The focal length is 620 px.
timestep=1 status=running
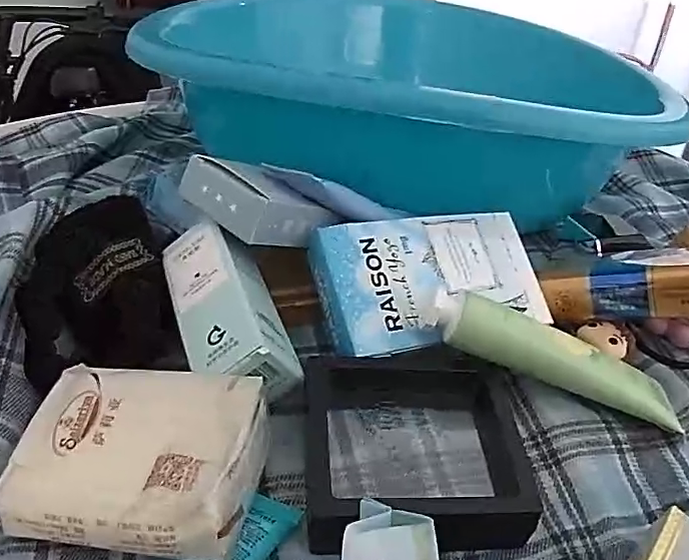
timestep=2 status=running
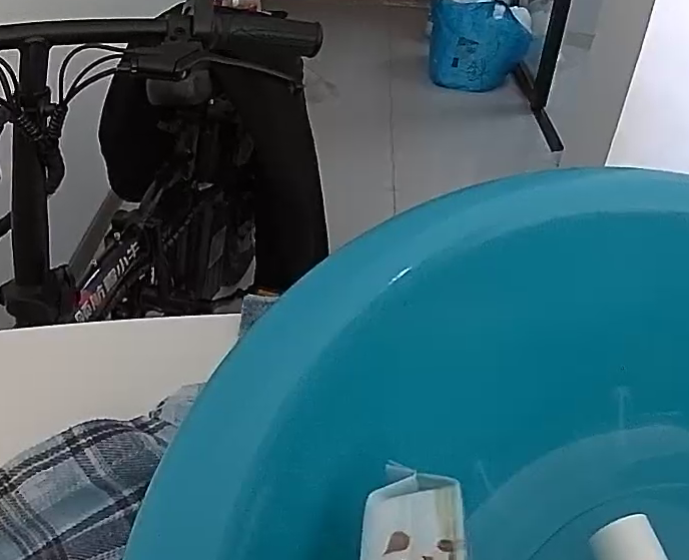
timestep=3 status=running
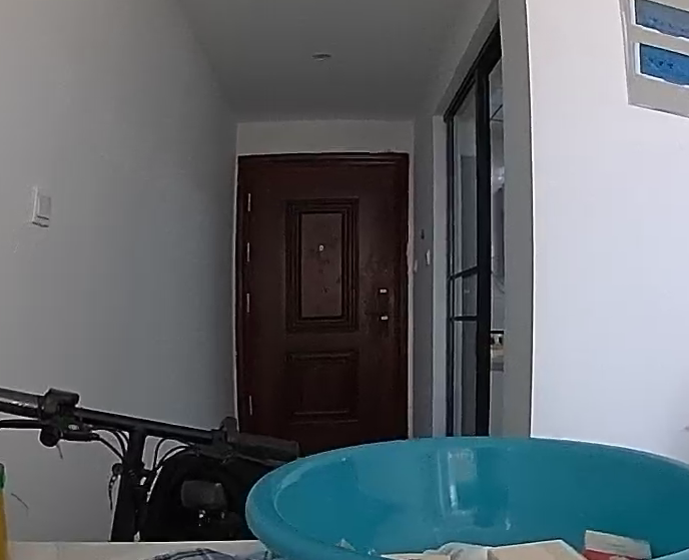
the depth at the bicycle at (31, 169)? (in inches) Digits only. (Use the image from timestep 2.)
20.8
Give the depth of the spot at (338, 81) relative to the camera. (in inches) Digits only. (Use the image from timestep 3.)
161.3
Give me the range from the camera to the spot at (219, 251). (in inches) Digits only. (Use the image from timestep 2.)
46.6
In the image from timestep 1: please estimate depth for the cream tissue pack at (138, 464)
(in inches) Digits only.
6.5
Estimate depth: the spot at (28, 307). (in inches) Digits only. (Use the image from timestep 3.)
56.4
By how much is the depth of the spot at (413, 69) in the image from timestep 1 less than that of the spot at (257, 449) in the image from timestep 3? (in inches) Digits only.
16.3
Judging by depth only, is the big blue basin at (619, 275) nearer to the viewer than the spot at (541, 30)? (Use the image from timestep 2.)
Yes
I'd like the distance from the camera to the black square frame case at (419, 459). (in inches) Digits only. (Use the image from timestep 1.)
8.2
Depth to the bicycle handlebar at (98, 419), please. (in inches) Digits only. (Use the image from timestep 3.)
33.2
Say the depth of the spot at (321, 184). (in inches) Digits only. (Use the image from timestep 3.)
186.0
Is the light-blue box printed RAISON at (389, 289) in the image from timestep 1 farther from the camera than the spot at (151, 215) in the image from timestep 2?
No
